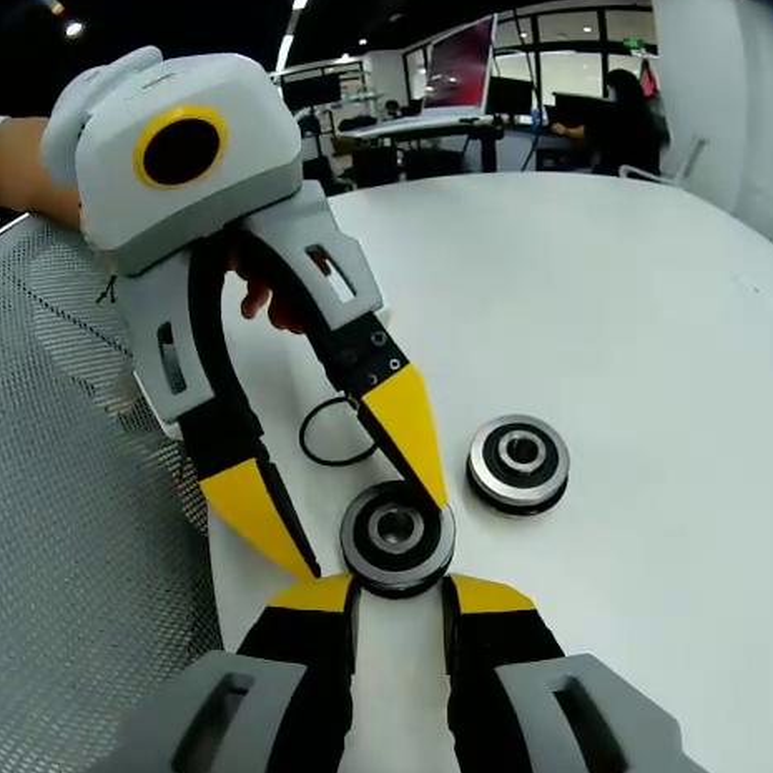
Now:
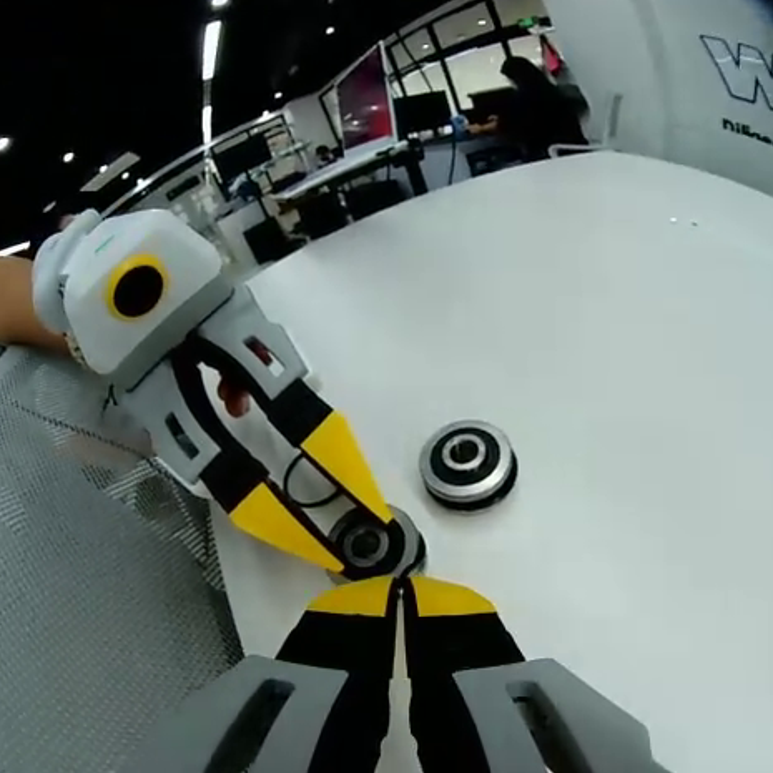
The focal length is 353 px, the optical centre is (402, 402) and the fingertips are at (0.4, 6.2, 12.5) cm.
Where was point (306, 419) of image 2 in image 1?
[372, 366]
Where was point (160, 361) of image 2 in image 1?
[179, 250]
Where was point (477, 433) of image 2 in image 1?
[539, 434]
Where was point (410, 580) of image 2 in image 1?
[450, 577]
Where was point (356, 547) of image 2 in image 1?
[384, 527]
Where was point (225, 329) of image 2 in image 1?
[282, 229]
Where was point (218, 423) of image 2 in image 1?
[223, 354]
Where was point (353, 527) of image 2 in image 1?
[383, 503]
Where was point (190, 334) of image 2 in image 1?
[230, 225]
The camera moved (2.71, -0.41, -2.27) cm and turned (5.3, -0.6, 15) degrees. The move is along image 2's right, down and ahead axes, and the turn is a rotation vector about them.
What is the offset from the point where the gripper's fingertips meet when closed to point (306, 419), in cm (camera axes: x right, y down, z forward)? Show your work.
Same point in image 1: (372, 366)
Lens distortion: small
With the camera's turn undone = (372, 366) rotated by (-5.3, 0.6, -15) degrees = (372, 407)
Disparity in x = 372 - 306 = 66 px
Pixels from centre = 372 - 402 = -30 px
Depth = (focal length * move right - pixels from centre * move ahead) / disparity = (353 * 2.71 - (-30) * (-2.27)) / 66 = (956.63 - 68.1) / 66 = 888.53 / 66 = 13.5 cm
Right of the camera = (x - centre x) * depth / focal length = (306 - 402) * 13.5 / 353 = -3.7 cm
Down from the camera = (y - centre y) * depth / focal length = (419 - 402) * 13.5 / 353 = 0.7 cm
From the fingertips = (right, down, depth) - fingertips = (-3.7, 0.7, 13.5) - (0.4, 6.2, 12.5) = (-4.1, -5.5, 1.0) cm
Between the fingers? no
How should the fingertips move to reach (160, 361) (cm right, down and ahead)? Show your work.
Same point in image 1: (179, 250)
Lens distortion: too large to triangulate
Depth: about 13.9 cm
Right of the camera: about -11.5 cm
Down from the camera: about -2.0 cm
From the fingertips = (right, down, depth) - fingertips = (-11.5, -2.0, 13.9) - (0.4, 6.2, 12.5) = (-11.9, -8.2, 1.4) cm
Between the fingers? no
